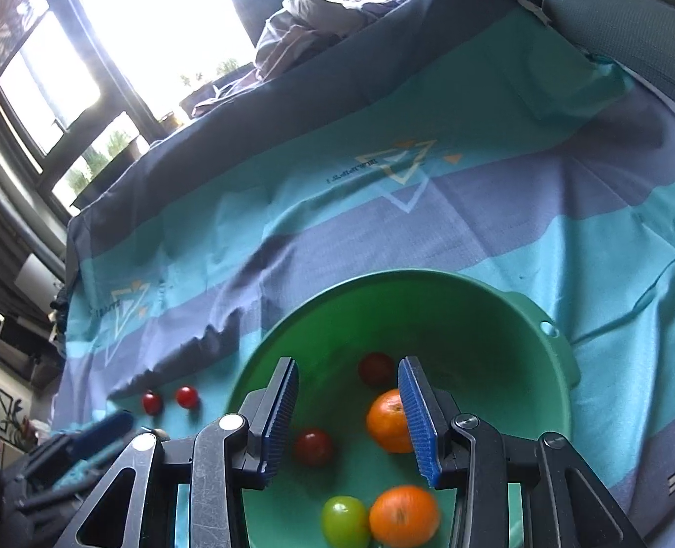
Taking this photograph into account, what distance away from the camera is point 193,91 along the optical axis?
1.047 meters

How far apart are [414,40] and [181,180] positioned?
1.680ft

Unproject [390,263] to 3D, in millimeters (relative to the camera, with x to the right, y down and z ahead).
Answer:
(55, -11, 315)

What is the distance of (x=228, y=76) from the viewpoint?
1043 millimetres

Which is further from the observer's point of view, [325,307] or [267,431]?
[325,307]

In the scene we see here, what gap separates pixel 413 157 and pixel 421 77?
172 millimetres

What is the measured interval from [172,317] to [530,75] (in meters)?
0.697

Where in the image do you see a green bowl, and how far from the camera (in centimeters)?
[475, 322], 17.8 centimeters

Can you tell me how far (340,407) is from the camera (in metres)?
0.229

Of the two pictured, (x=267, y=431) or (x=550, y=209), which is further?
(x=550, y=209)

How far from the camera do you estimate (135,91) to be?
853mm

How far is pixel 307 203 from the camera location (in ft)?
1.419

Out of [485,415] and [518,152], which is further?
[518,152]

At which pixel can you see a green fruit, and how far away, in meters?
(346, 525), 0.139 meters

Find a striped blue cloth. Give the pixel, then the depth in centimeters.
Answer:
(598,234), 23.5 centimeters

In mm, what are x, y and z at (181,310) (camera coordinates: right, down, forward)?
(-244, 55, 427)

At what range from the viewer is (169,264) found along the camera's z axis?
530mm

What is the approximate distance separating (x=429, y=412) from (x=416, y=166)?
399mm

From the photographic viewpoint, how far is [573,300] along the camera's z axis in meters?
0.201

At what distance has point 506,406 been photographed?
6.37 inches
